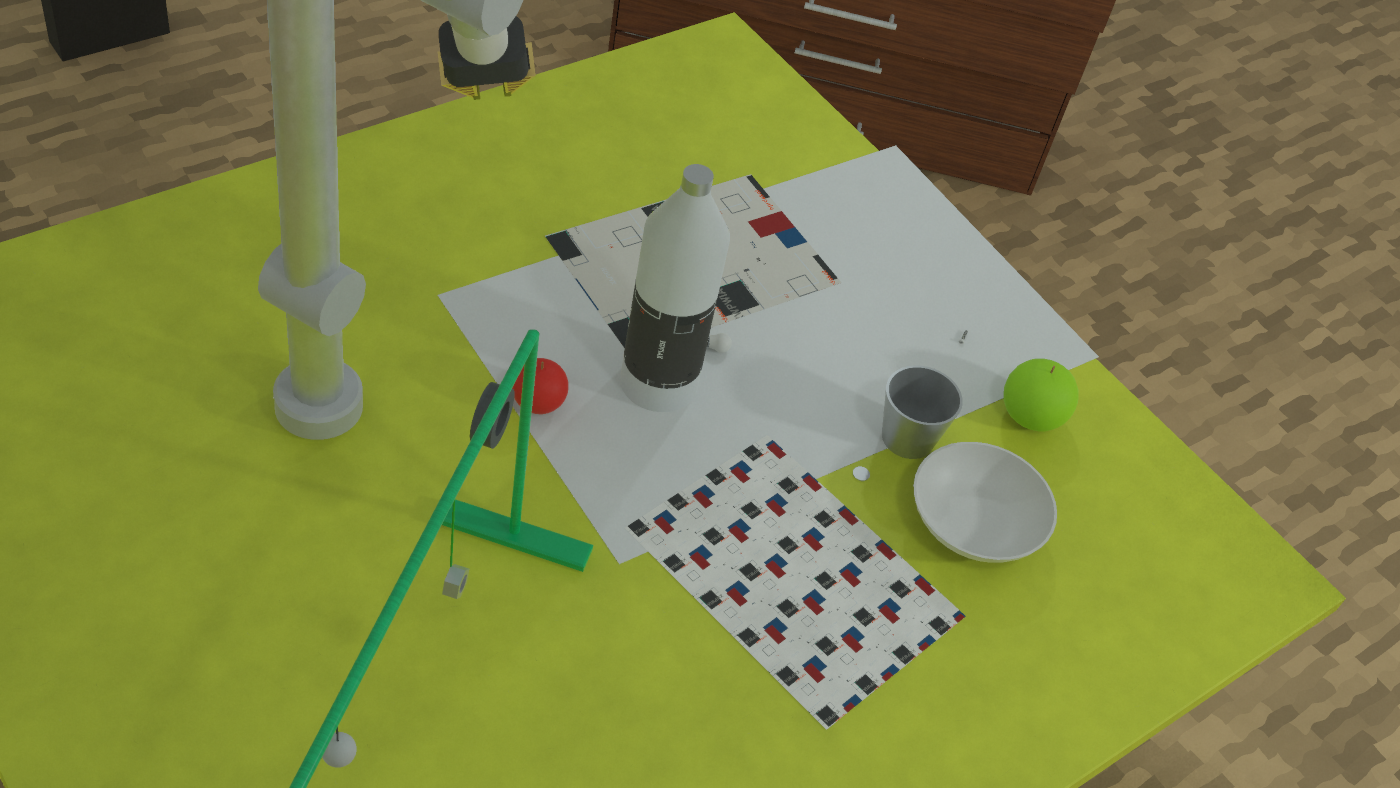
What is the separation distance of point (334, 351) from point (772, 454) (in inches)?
18.94

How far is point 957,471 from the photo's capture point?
1.745m

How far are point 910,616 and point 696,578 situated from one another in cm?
22.3

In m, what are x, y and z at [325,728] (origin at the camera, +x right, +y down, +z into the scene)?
(-0.263, 0.234, 1.115)

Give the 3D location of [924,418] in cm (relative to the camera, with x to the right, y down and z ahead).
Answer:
(25.3, 2.8, 179.4)

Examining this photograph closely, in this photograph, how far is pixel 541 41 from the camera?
3.220m

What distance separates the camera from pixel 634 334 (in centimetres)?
169.6

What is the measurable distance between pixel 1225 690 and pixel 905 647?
1036 mm

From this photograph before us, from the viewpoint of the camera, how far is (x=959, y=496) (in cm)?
173.7

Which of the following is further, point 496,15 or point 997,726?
point 997,726

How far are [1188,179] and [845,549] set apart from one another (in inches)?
73.58

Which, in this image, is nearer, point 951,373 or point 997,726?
point 997,726

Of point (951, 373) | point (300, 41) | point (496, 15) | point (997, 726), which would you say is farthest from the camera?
point (951, 373)

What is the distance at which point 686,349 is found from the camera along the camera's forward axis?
66.38 inches

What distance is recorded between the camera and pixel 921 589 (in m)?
1.653

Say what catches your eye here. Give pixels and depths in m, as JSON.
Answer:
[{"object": "bottle", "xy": [675, 296], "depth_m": 1.621}, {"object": "ball", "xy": [340, 750], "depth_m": 1.157}]

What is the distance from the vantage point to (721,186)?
2.016 m

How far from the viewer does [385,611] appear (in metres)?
1.184
